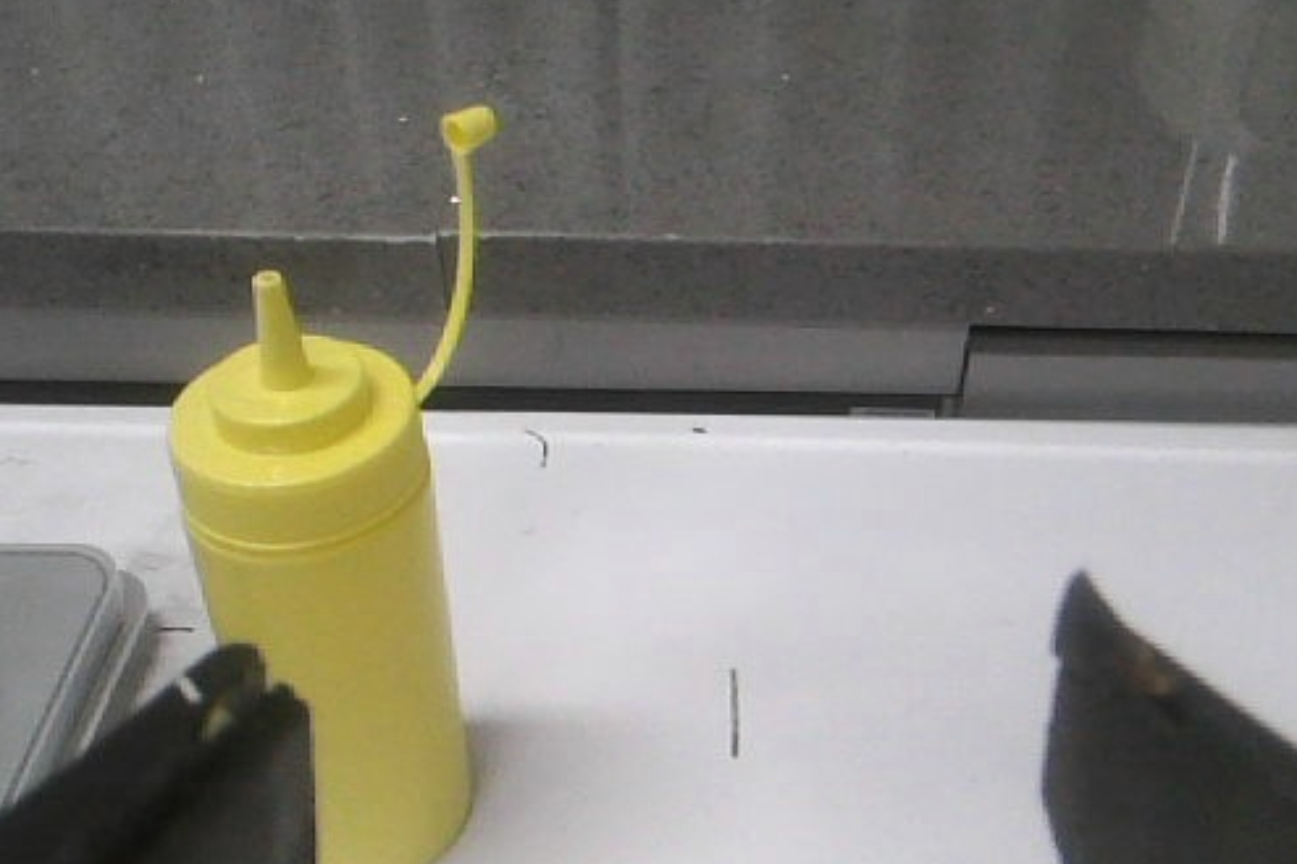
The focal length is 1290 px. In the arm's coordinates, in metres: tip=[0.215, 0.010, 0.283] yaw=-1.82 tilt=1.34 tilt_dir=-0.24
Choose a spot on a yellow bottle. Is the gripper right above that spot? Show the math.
Yellow bottle: at (297, 437)
Going straight down, the gripper lands: below the picture
Offset right in the picture ≈ -0.089 m
Offset up in the picture ≈ 0.164 m
Picture right, in the arm's axes = (cos(yaw), sin(yaw)) = (cos(-1.82), sin(-1.82)) = (-0.247, -0.969)
Picture up, in the arm's axes = (-sin(yaw), cos(yaw)) = (0.969, -0.247)
Move = offset right × picture right + offset up × picture up = -0.089 × (-0.247, -0.969) + 0.164 × (0.969, -0.247) = (0.181, 0.046) m
Target = tip + move = (0.215, 0.010) + (0.181, 0.046) = (0.396, 0.056) m
Distance to move = √(0.181² + 0.046²) = 0.187 m
Lined up (within 0.02 m)? 0.187 ≥ 0.02, so no
